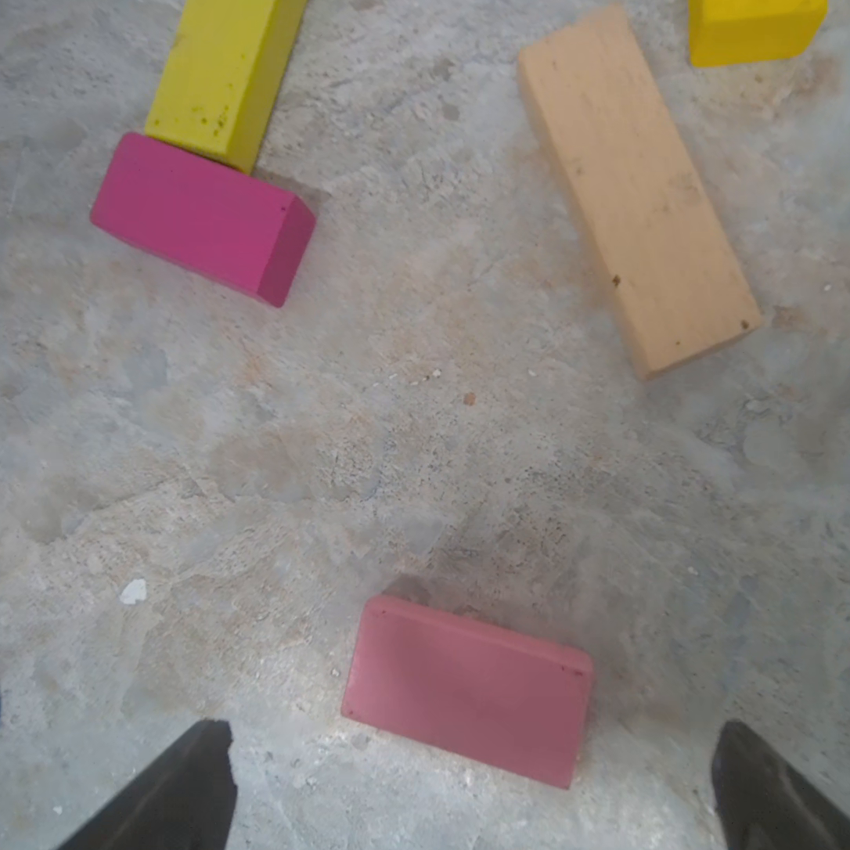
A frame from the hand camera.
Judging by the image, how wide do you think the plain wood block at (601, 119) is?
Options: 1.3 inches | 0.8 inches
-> 1.3 inches
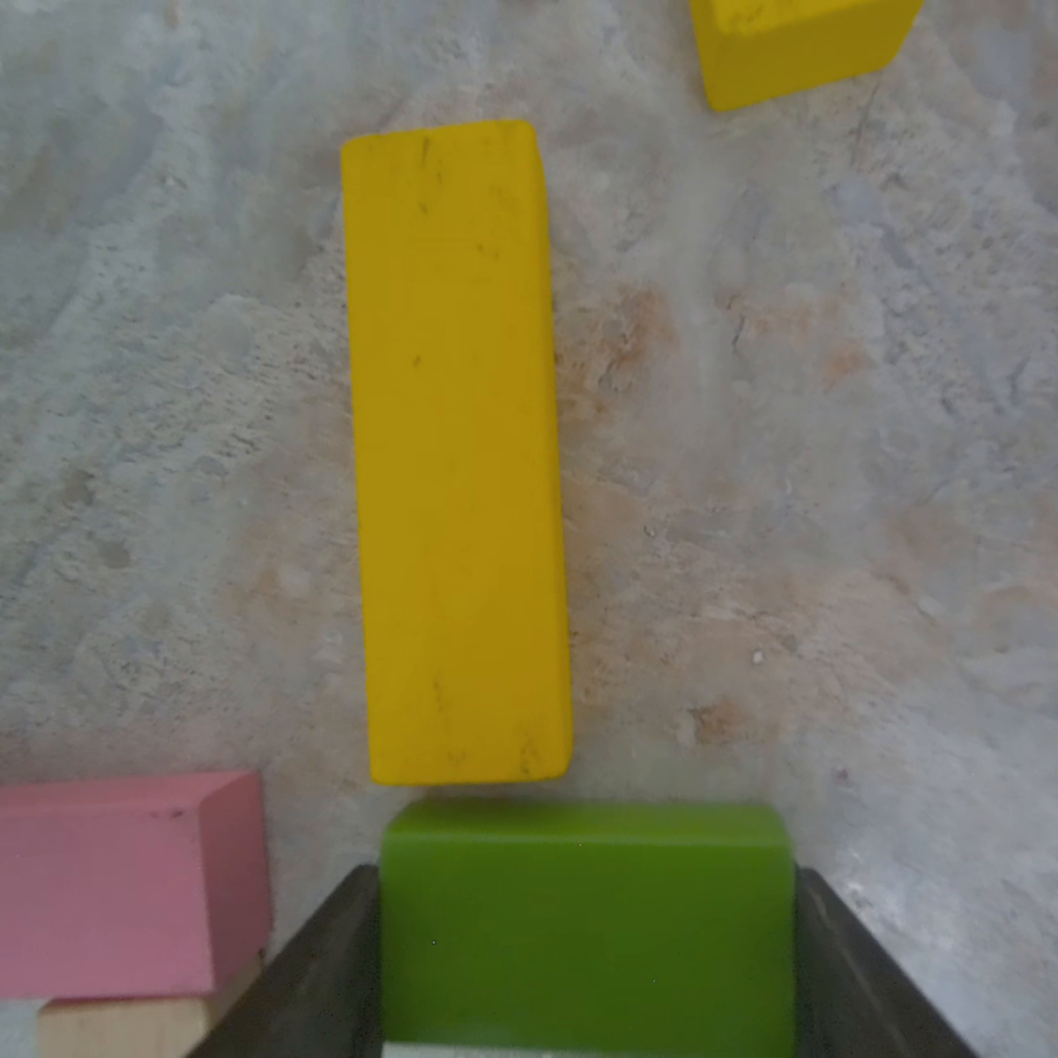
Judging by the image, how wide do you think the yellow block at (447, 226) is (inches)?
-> 1.1 inches
